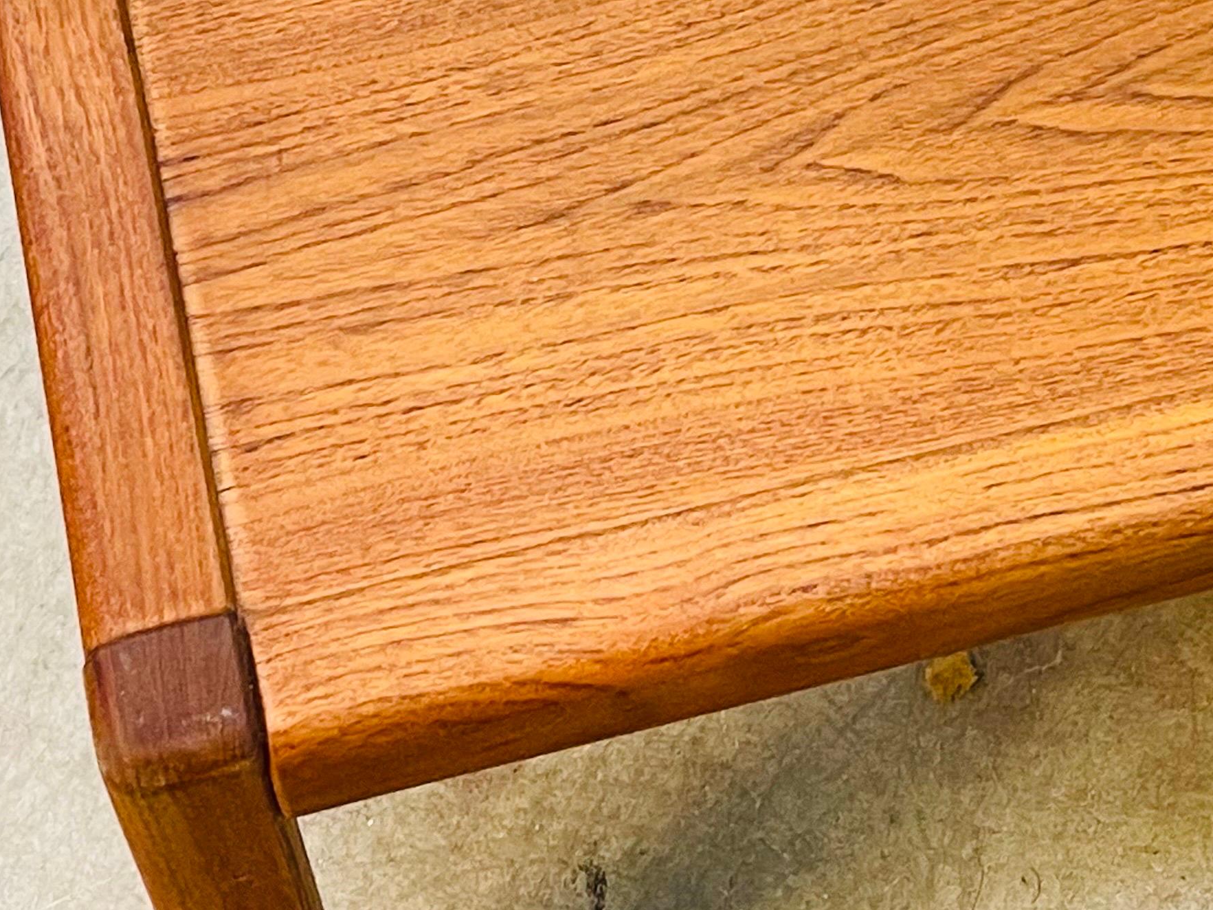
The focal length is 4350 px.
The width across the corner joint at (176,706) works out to 0.05 m.
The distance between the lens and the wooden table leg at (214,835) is 1.28 m.
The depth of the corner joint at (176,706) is 1.25 m.
